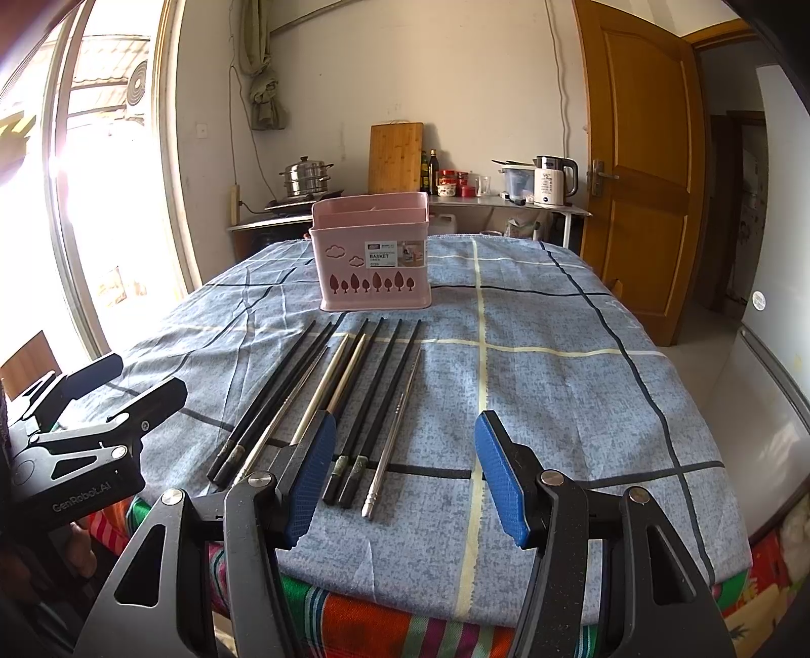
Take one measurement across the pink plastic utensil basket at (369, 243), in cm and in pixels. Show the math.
Actual size ≈ 13.9 cm
Opposite edges: (314, 254), (426, 250)
Apparent size = √((426 − 314)² + (254 − 250)²) = 112 px
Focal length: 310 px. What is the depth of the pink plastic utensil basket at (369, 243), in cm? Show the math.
Distance = focal length × actual size ÷ apparent size = 310 × 13.9 ÷ 112 = 38.5 cm
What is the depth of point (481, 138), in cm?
143.1
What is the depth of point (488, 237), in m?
0.686
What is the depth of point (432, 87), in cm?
132.5
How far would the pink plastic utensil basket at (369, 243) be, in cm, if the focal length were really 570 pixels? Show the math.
Distance = focal length × actual size ÷ apparent size = 570 × 13.9 ÷ 112 = 70.7 cm
